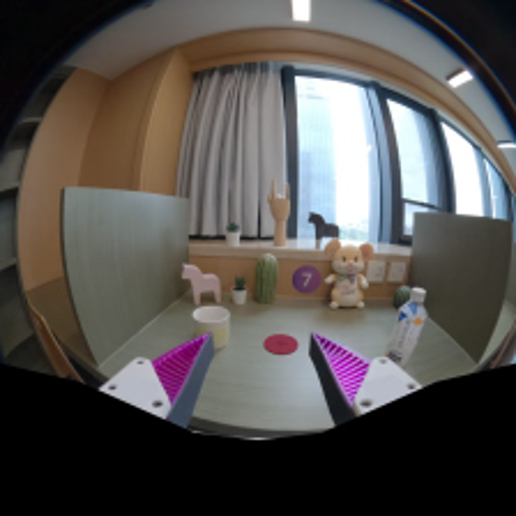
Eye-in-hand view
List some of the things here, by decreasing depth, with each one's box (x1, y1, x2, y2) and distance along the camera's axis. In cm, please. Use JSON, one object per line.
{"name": "gray curtain", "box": [177, 62, 286, 237], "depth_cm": 100.3}
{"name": "wooden hand model", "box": [267, 180, 290, 246], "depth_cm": 84.3}
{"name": "black horse figurine", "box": [309, 212, 339, 249], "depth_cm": 81.2}
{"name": "small potted plant", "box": [226, 221, 240, 246], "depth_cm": 81.0}
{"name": "purple round sign", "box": [293, 265, 320, 293], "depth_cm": 80.0}
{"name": "small potted plant", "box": [233, 276, 246, 304], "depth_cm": 74.5}
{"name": "white wall socket", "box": [366, 260, 387, 283], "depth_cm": 74.2}
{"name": "green cactus", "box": [235, 276, 246, 290], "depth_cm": 74.2}
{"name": "white wall socket", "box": [387, 263, 405, 283], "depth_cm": 73.5}
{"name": "green cactus", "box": [256, 253, 279, 304], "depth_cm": 72.0}
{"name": "pink horse figurine", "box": [182, 265, 221, 304], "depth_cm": 71.1}
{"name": "mouse plush toy", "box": [325, 240, 373, 309], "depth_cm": 66.2}
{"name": "green cactus", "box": [394, 286, 410, 309], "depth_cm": 63.3}
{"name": "white cup", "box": [191, 306, 230, 350], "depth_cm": 52.0}
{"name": "red round coaster", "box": [263, 334, 297, 355], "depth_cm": 49.1}
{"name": "plastic bottle", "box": [387, 288, 428, 366], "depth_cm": 26.4}

